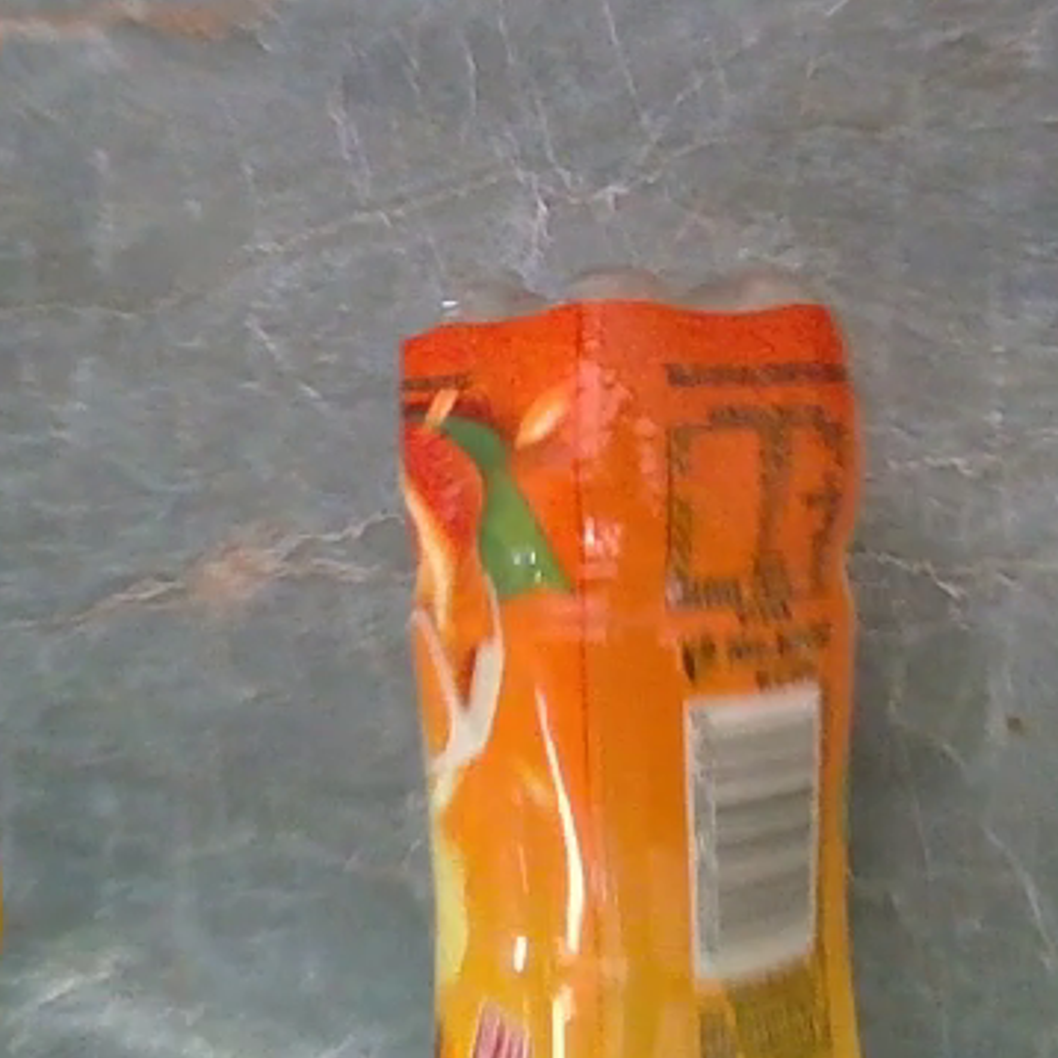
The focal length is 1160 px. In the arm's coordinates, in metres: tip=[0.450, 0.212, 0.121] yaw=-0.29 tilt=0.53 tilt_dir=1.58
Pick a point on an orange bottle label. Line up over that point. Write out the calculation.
Orange bottle label: at (636, 701)
Where the gripper would land: (618, 752)
Error right in the picture ≈ 0.002 m
Error up in the picture ≈ 0.006 m
Picture right, in the arm's axes = (cos(yaw), sin(yaw)) = (cos(-0.29), sin(-0.29)) = (0.958, -0.286)
Picture up, in the arm's axes = (-sin(yaw), cos(yaw)) = (0.286, 0.958)
Move = error right * picture right + error up * picture up = 0.002 * (0.958, -0.286) + 0.006 * (0.286, 0.958) = (0.004, 0.005) m
Goal = tip + move = (0.450, 0.212) + (0.004, 0.005) = (0.454, 0.217) m
Distance to move = sqrt(0.004^2 + 0.005^2) = 0.006 m
Lined up already (within 0.02 m)? 0.006 < 0.02, so yes
